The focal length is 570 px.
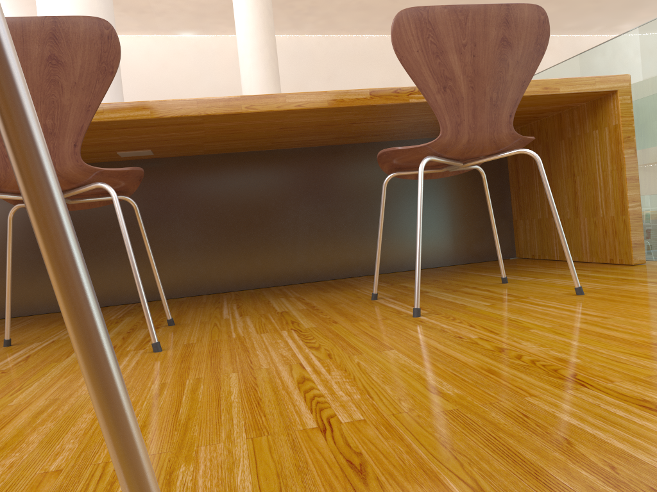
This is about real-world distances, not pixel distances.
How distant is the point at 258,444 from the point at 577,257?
5.91ft

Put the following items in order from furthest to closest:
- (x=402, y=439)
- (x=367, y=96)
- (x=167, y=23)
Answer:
(x=167, y=23), (x=367, y=96), (x=402, y=439)

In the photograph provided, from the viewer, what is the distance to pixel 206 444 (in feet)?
2.00

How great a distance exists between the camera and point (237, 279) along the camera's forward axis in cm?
230

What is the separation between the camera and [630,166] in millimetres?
1807

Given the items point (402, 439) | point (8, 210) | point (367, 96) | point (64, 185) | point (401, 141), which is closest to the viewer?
point (402, 439)

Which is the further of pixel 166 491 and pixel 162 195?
pixel 162 195

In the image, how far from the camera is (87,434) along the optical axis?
69cm

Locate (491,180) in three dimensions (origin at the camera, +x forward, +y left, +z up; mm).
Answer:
(2498, -717, 289)

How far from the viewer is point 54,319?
6.35 ft

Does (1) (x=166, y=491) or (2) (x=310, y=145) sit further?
(2) (x=310, y=145)

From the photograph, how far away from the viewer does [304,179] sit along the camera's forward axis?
234 centimetres

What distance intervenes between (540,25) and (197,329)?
3.60ft

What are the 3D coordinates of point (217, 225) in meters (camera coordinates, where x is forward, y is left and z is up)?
(2.28, 0.45, 0.08)

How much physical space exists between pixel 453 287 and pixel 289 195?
89 centimetres

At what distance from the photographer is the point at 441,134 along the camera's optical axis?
4.32 ft

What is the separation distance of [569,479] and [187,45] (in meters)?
8.01

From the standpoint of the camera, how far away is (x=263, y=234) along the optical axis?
7.59 ft

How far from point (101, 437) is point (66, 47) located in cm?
81

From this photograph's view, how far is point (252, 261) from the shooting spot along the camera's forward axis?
231 centimetres

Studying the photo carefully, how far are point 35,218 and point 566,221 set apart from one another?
219cm

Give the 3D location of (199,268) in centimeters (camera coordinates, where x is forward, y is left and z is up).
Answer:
(227, 51, -9)

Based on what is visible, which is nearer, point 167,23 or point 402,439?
point 402,439
